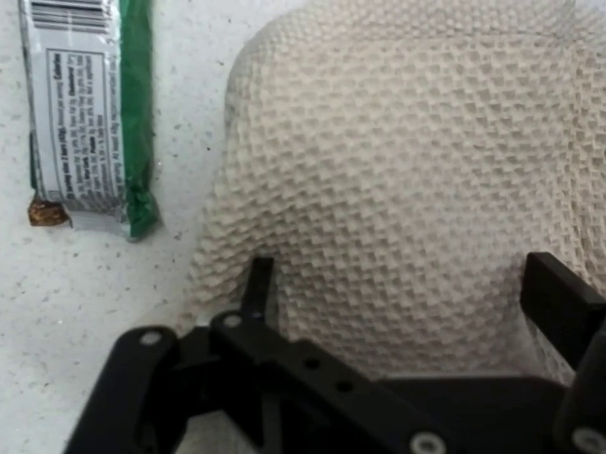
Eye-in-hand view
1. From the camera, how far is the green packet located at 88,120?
About 0.172 meters from the camera.
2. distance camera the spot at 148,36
Roughly 0.180 meters from the viewpoint.
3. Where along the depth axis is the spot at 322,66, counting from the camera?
Maybe 0.152 meters.
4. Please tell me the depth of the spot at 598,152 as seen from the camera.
0.159 meters from the camera.
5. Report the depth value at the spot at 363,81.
The spot at 363,81 sits about 0.151 meters away.
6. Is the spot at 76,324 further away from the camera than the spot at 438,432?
Yes.
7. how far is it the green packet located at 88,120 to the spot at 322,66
About 0.088 meters.
